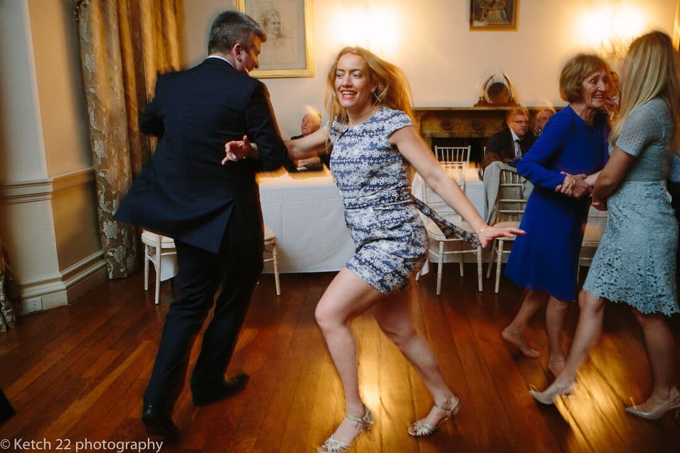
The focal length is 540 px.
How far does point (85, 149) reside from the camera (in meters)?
3.98

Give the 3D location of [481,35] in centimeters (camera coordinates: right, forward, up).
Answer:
(176, 664, 237)

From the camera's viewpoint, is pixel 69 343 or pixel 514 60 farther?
pixel 514 60

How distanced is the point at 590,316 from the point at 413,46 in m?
5.28

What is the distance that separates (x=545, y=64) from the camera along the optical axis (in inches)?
262

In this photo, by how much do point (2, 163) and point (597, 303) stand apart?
129 inches

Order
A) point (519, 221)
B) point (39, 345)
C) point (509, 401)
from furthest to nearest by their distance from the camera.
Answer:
1. point (519, 221)
2. point (39, 345)
3. point (509, 401)

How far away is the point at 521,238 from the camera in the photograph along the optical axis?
2438 mm

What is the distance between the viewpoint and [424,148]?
1759 mm

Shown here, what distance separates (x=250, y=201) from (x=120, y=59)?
2.72m

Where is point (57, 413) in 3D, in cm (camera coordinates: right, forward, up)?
(-115, 218, -76)

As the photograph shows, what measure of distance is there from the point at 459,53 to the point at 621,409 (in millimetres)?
5354

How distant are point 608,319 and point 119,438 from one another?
8.89ft

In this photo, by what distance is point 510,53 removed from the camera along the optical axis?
6.66m

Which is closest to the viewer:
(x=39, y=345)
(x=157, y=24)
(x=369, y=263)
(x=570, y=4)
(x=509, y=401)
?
(x=369, y=263)

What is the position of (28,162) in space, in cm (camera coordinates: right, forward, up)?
(-192, 330, 40)

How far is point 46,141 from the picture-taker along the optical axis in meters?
3.39

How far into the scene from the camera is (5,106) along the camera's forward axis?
318 centimetres

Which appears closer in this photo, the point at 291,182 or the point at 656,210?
the point at 656,210

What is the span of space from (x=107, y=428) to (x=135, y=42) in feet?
12.1

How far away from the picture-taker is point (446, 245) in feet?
13.2

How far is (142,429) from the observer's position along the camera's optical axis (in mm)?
2084

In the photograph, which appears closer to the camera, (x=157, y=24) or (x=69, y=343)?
(x=69, y=343)
